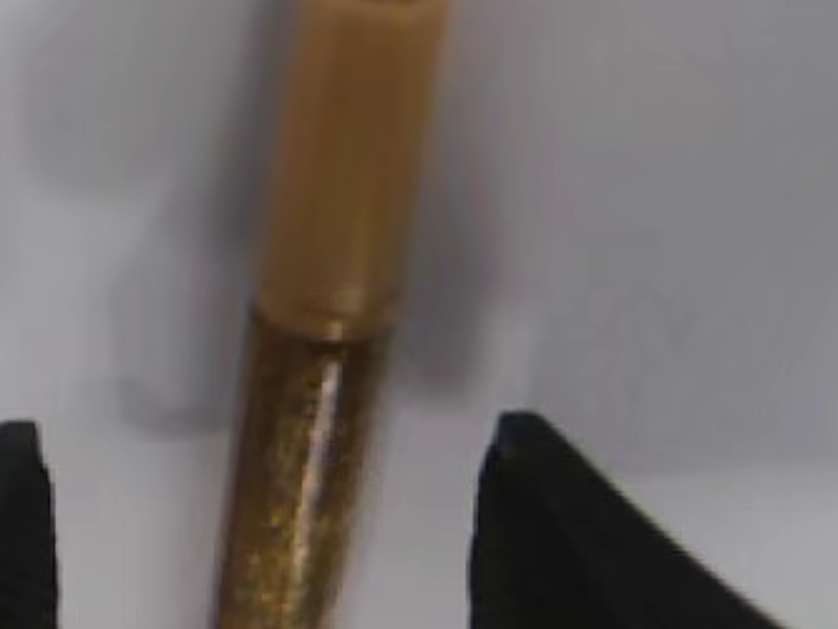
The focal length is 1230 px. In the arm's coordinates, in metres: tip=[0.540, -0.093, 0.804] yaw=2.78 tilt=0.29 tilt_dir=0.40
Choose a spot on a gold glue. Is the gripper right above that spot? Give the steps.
Gold glue: at (325, 396)
Where the gripper would land: (258, 445)
Error right in the image ≈ 0.006 m
Error up in the image ≈ 0.007 m
Image right, in the arm's axes = (cos(yaw), sin(yaw)) = (cos(2.78), sin(2.78)) = (-0.935, 0.354)
Image up, in the arm's axes = (-sin(yaw), cos(yaw)) = (-0.354, -0.935)
Move = error right · image right + error up · image up = 0.006 · (-0.935, 0.354) + 0.007 · (-0.354, -0.935) = (-0.008, -0.004) m
New position = tip + move = (0.540, -0.093) + (-0.008, -0.004) = (0.532, -0.097) m
Length of the move = √((-0.008)² + (-0.004)²) = 0.009 m
Lined up (within 0.02 m)? 0.009 < 0.02, so yes
